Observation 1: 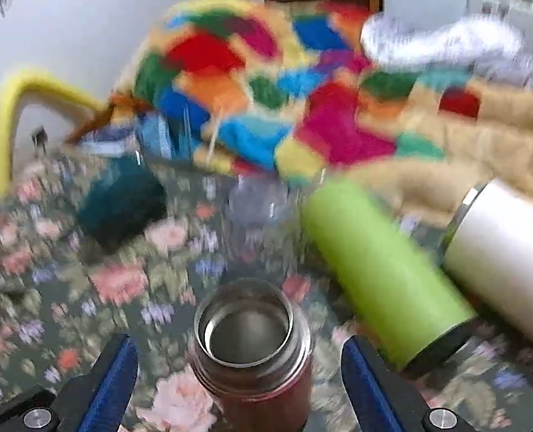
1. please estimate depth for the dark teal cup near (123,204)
0.36 m
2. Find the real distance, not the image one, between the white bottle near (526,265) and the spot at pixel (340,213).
0.15 m
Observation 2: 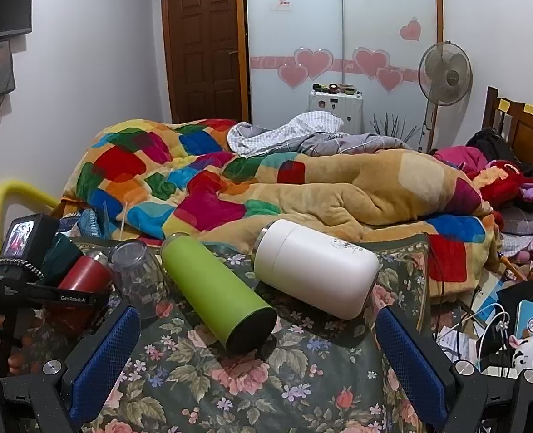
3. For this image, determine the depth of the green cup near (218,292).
0.28 m
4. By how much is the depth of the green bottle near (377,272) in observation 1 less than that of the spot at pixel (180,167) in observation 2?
0.67 m
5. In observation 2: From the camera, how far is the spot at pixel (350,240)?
0.57 m
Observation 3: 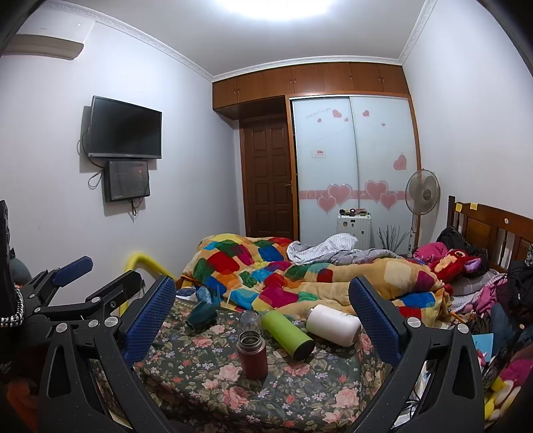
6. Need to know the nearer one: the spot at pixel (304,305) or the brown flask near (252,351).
the brown flask near (252,351)
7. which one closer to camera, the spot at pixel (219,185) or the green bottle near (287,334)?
the green bottle near (287,334)
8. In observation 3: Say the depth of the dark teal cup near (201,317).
0.55 m
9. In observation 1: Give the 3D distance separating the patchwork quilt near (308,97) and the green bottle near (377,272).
0.57 m
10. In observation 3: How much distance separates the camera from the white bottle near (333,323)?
0.44 m
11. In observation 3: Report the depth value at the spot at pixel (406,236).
1.91 m
